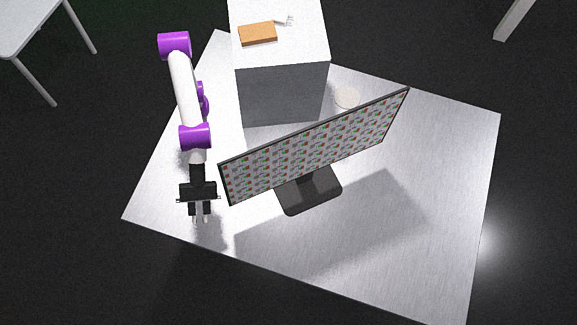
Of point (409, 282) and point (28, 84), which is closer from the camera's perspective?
point (409, 282)

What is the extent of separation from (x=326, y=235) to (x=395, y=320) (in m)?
0.83

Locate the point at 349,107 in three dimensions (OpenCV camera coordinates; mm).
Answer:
(226, -205, 1677)

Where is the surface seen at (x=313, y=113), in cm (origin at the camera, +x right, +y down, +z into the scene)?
(9.0, -17.3, 160.1)

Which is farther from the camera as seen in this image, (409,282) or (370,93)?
(370,93)

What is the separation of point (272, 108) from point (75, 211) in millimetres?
1270

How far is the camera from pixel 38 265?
2.10 metres

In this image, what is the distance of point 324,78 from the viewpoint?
1396 mm

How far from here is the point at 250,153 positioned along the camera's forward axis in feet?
3.64

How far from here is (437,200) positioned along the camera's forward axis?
1.55 metres

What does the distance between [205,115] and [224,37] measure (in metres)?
0.36

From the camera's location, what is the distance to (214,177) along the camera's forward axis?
155.7cm

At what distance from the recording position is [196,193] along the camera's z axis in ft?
4.26

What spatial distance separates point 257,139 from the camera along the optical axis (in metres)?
1.62

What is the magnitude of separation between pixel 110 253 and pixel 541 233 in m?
2.10

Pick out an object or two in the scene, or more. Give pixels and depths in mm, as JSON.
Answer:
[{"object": "charger", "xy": [281, 17], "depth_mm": 1341}, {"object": "box", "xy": [257, 33], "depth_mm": 1314}, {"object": "monitor", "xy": [308, 157], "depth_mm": 1313}, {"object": "coaster", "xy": [346, 97], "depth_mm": 1692}]

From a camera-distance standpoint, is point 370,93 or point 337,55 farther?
point 337,55

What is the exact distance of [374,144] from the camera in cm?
148.1
